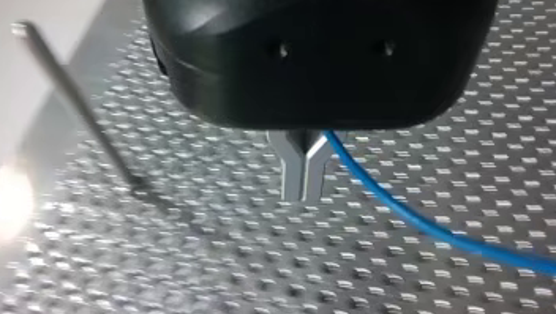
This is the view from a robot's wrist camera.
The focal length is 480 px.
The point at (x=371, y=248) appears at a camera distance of 0.329 meters.
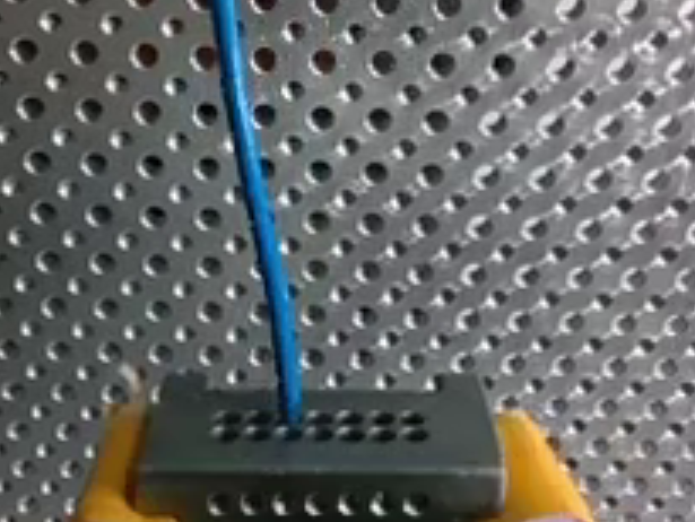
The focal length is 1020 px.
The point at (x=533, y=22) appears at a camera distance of 0.344 meters.
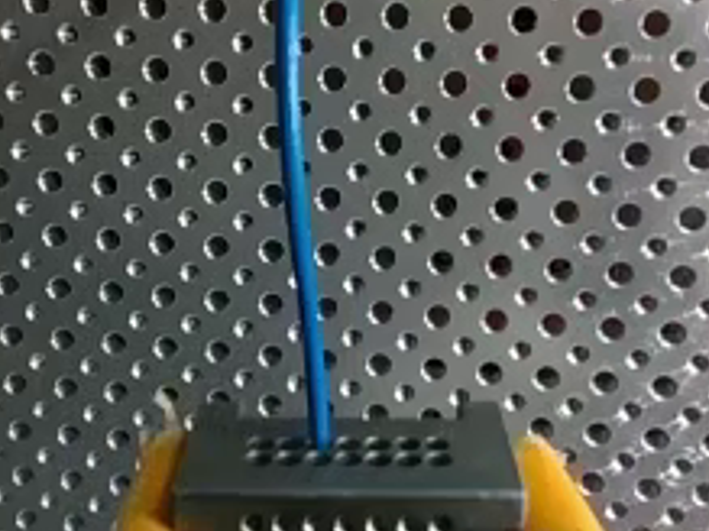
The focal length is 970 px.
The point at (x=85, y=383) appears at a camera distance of 0.369 meters.
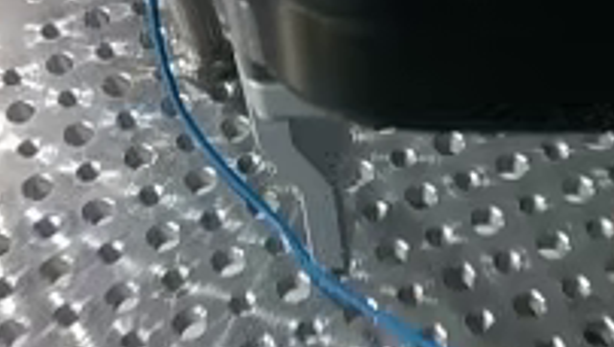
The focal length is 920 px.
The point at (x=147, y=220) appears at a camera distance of 0.268 meters.
